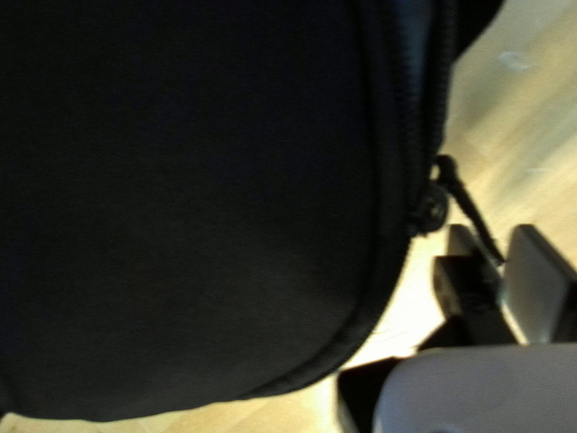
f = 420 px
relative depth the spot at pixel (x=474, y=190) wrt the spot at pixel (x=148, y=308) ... 4 cm
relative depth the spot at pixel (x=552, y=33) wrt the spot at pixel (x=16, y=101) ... 3 cm
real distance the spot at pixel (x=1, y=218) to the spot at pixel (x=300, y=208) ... 9 cm
